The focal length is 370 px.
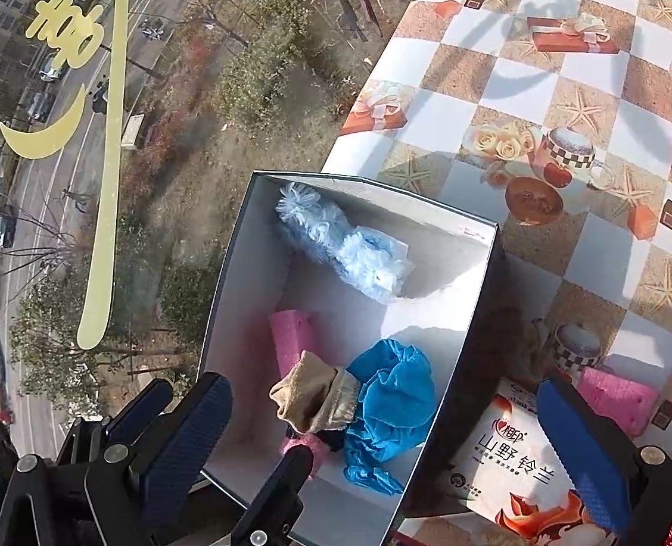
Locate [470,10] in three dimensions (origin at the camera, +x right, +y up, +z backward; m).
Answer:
(0.140, 0.295, -0.313)

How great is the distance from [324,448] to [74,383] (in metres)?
3.584

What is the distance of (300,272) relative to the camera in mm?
380

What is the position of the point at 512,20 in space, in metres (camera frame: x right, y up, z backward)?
(0.179, 0.273, -0.292)

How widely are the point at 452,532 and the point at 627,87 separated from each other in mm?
469

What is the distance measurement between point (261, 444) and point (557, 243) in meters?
0.369

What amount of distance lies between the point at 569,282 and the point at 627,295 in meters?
0.055

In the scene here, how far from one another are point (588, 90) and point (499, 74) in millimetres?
92

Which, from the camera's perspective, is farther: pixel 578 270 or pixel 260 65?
pixel 260 65

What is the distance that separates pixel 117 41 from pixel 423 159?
317mm

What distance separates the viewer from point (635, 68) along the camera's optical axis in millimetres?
228

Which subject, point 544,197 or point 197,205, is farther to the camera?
point 197,205

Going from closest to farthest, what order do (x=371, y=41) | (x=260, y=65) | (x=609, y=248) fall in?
(x=609, y=248), (x=371, y=41), (x=260, y=65)

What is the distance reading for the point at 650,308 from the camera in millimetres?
222

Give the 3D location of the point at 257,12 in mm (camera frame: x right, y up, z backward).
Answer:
(-492, 1454, -1668)

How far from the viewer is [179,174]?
1818 millimetres

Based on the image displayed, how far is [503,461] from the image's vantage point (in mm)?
214

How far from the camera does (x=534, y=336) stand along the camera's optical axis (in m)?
0.271

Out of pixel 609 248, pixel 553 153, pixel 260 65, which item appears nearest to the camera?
pixel 609 248

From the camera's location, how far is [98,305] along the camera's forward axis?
327 millimetres

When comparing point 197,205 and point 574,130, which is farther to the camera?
point 197,205

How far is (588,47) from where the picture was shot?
0.830 ft

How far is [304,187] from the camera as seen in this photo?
0.308 metres
